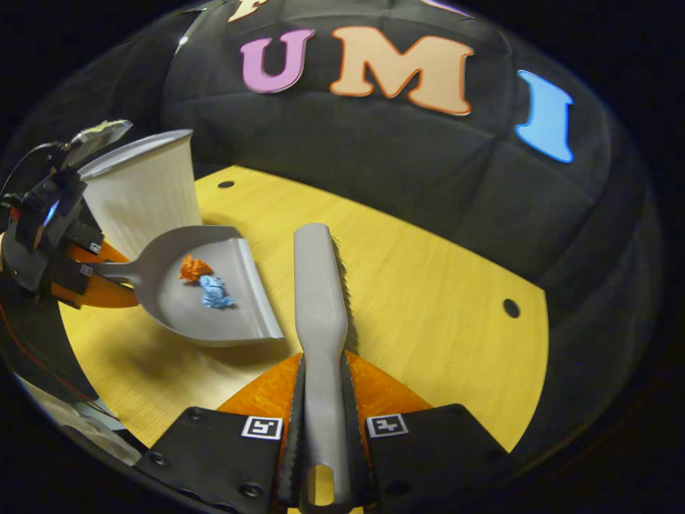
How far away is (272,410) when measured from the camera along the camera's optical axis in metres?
0.073

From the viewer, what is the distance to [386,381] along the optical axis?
0.321 feet

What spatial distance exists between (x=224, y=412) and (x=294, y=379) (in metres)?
0.044

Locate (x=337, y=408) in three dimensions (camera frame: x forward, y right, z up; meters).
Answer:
(0.082, 0.000, -0.074)

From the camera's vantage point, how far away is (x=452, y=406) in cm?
6.5

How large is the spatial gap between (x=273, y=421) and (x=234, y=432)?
0.051ft

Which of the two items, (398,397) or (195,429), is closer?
(195,429)

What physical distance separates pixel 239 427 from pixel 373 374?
0.073 meters

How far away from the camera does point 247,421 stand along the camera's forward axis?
0.058 metres

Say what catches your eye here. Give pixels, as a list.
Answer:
- grey broom (316, 285)
- bin (147, 193)
- dustpan (200, 304)

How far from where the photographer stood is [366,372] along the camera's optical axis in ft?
0.355

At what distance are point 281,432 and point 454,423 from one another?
61 millimetres

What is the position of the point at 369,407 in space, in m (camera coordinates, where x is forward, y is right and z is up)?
(0.077, 0.013, -0.068)

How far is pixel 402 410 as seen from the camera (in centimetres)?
7.4

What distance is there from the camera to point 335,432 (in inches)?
2.83

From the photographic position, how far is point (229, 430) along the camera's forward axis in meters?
0.051

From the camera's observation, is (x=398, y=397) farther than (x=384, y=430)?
Yes
